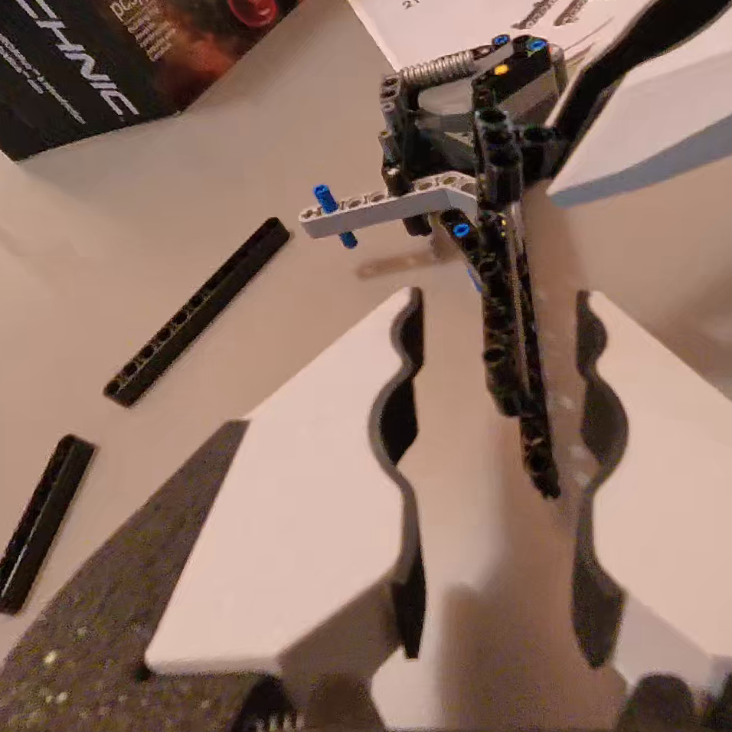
When the point at 674,158 and the point at 268,104 are compared by distance to the camera, the closer is the point at 674,158.
When the point at 151,700 and the point at 495,559 are compared by distance to the camera, the closer is the point at 151,700.
When the point at 599,613 and the point at 190,151 are compared by distance to the camera, the closer is the point at 599,613.
Along the camera's viewing axis, the point at 183,192 is 11.6 inches out.
The distance of the point at 190,151 from the point at 183,192 is about 1.1 inches.
Going straight from the point at 599,613 to the point at 268,104 covers 11.4 inches.
The real-world distance between the point at 151,700 and the point at 495,559 is approximately 4.4 inches.
